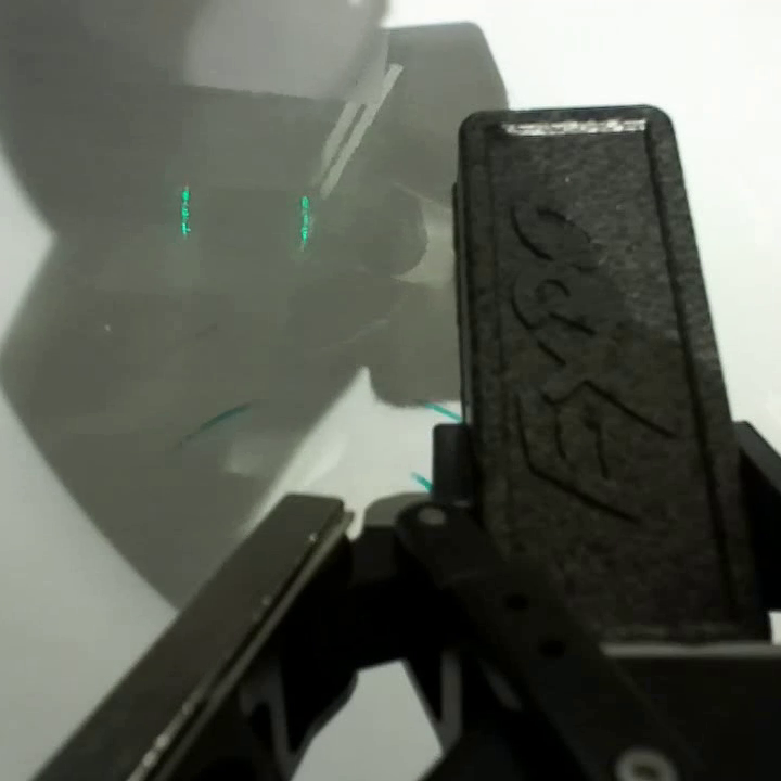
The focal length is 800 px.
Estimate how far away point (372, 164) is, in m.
0.294
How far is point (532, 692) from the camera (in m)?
0.079
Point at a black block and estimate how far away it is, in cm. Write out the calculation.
Pixel: (574, 283)
Edge pixels: (462, 403), (718, 359)
Size in the image = √((718 - 462)² + (403 - 359)²) = 260 px
Actual size ≈ 4.9 cm
Depth = focal length × actual size / size in the image = 800 × 4.9 / 260 = 15.1 cm
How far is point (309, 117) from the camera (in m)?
0.293
